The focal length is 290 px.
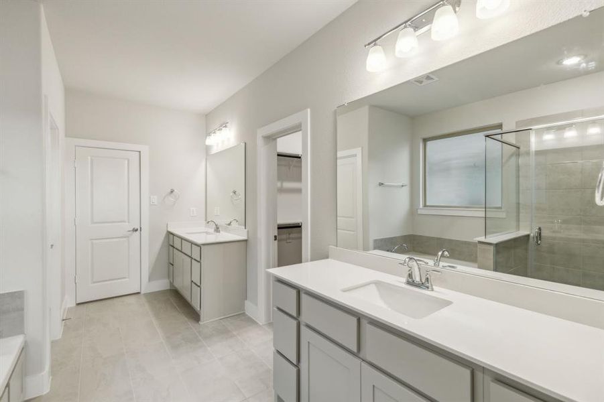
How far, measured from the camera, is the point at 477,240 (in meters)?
1.35

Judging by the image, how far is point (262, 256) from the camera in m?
2.96

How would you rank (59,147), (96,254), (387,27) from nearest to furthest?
(387,27), (59,147), (96,254)

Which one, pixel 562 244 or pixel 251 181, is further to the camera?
pixel 251 181

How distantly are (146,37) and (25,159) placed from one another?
1278 millimetres

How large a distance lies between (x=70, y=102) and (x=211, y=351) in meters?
3.37

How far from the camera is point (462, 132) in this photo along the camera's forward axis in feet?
4.62

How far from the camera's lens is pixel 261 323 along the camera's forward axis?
2.94 metres

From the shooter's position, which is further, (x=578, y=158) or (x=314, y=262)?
(x=314, y=262)

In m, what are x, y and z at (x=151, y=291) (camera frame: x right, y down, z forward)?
(-2.09, 1.26, 3.96)

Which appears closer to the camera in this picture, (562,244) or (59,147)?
(562,244)

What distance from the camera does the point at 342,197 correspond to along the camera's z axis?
2.00 m

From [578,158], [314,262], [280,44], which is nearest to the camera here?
[578,158]

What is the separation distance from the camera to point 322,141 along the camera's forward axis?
2205 millimetres

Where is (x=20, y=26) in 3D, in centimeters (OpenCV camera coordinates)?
(-184, -114, 187)

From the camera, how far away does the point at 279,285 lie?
1.72 meters

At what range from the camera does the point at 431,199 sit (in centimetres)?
154

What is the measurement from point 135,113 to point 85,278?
222 centimetres

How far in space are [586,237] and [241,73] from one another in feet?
9.69

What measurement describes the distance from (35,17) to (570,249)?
10.6 feet

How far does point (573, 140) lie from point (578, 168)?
11cm

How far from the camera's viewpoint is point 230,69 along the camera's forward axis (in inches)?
114

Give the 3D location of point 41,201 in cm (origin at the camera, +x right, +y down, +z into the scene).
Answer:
(-175, 0, 192)
